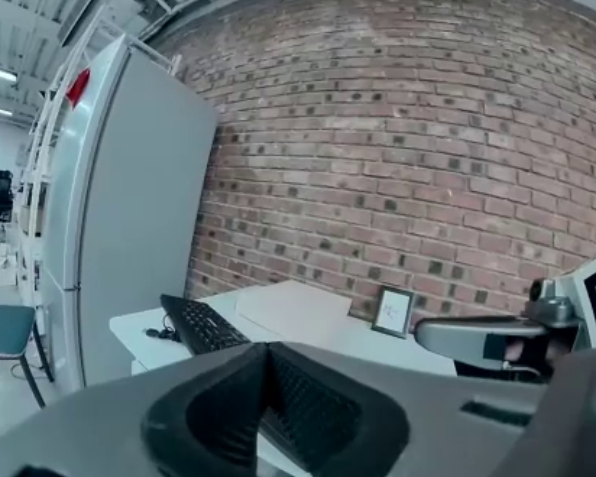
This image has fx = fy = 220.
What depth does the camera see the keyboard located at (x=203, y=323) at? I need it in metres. The camera is 0.386 metres from the keyboard located at (x=203, y=323).
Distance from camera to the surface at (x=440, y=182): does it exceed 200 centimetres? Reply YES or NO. NO
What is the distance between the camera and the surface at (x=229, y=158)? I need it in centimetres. Maybe 99.0 centimetres.
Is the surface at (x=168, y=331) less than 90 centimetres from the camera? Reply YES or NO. YES
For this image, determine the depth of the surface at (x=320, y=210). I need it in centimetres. 83.5 centimetres from the camera.
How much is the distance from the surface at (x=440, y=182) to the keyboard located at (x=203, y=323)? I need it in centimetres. Looks like 82.7 centimetres.
